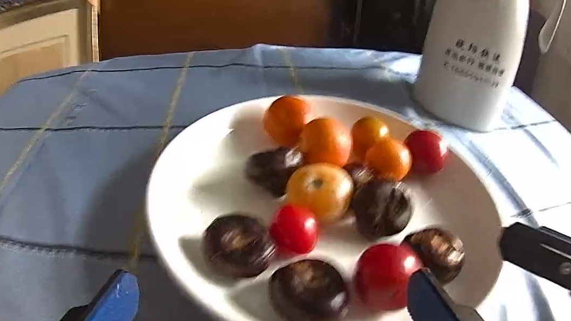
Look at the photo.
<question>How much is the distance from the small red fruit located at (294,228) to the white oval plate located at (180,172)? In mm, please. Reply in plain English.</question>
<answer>About 99 mm apart.</answer>
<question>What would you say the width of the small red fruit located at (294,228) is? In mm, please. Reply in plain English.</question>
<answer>Somewhere near 30 mm.</answer>
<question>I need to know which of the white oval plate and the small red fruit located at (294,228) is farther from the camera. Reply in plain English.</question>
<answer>The more distant is the white oval plate.</answer>
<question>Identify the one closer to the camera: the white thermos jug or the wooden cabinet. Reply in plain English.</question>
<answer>The white thermos jug is closest.</answer>
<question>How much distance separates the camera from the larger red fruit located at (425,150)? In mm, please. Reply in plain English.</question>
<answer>About 255 mm from the camera.</answer>
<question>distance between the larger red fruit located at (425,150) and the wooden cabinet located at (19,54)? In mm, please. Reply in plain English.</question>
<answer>It's about 1197 mm.</answer>
